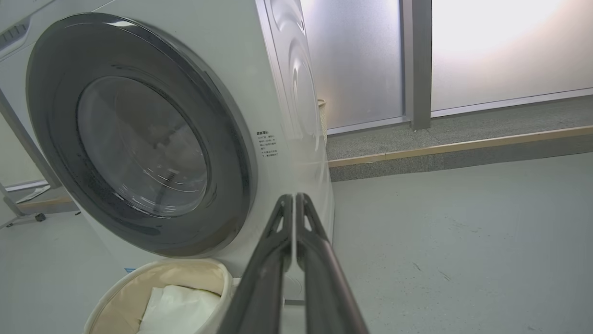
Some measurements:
What is the true 3D distance from the point at (x=553, y=59) to the point at (x=424, y=129)? Answer: approximately 654 mm
the depth at the point at (x=424, y=129)? Answer: approximately 1177 mm
Give me the range from the camera to the point at (x=296, y=138). Answer: approximately 453 mm
What distance is there between the point at (x=269, y=50) and the point at (x=391, y=29)? Answer: approximately 1018 mm
